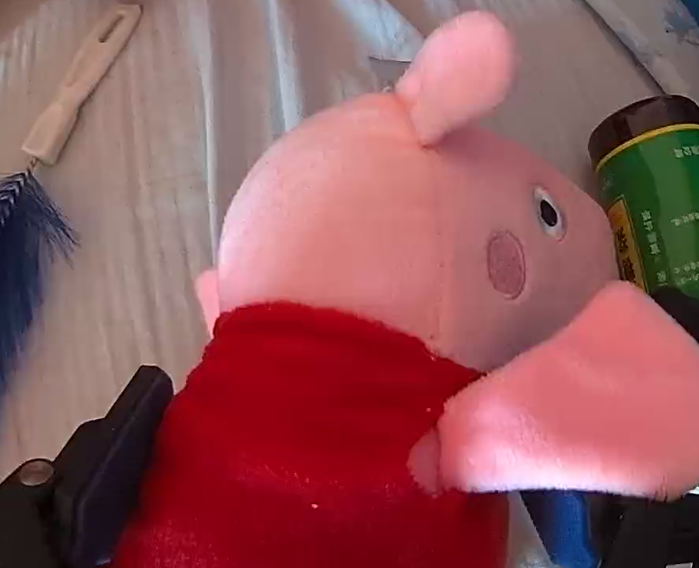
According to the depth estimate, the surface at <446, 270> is 3.8 in from the camera.
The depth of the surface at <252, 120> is 6.9 in.
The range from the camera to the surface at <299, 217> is 3.9 in.
